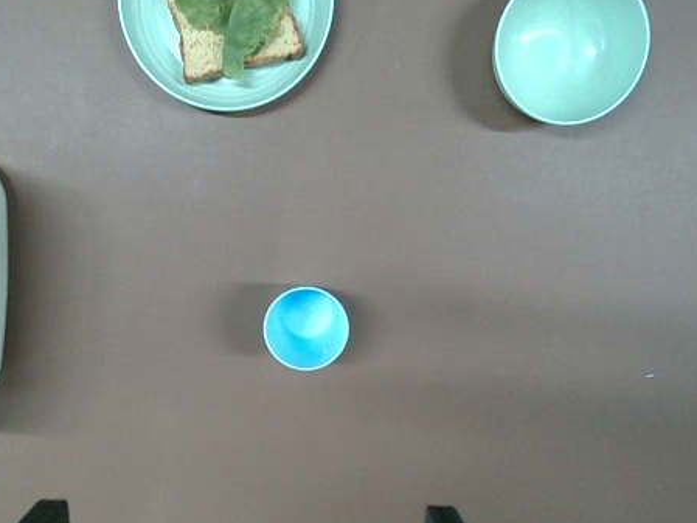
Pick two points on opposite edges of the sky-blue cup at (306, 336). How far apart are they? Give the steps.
Real span ~ 8.6 cm
Endpoints: (306, 287), (306, 370)
Span in pixels = 370 - 287 = 83 px
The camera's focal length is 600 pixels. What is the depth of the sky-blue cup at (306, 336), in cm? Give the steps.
Depth = focal length * real span / span in pixels = 600 * 8.6 / 83 = 62.2 cm
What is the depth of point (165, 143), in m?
0.599
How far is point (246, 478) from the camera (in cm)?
66.5
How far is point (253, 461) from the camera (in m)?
0.661
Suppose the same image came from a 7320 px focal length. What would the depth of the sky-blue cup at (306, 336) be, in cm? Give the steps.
Depth = focal length * real span / span in pixels = 7320 * 8.6 / 83 = 758.5 cm
